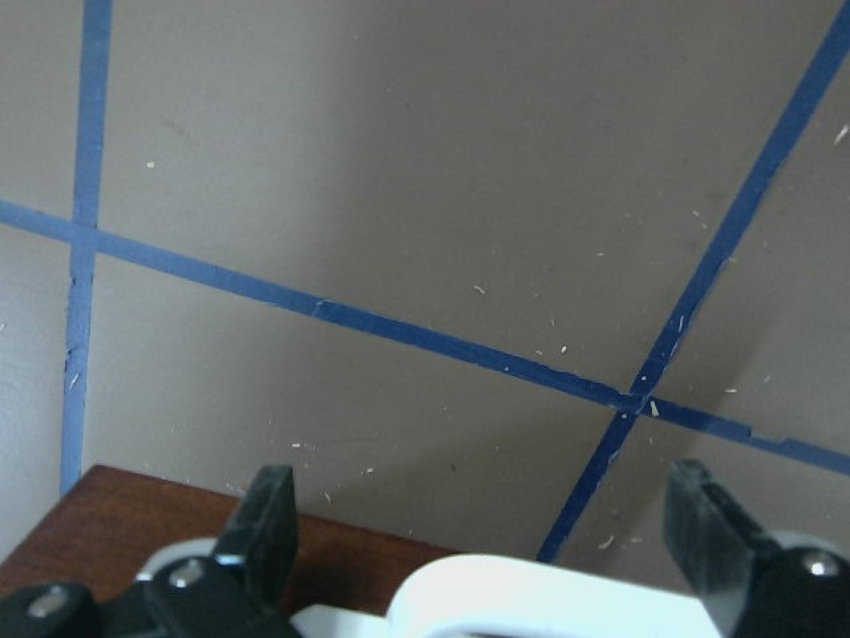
Right now, the handle seen at (533, 597) is 4.0 centimeters from the gripper tips.
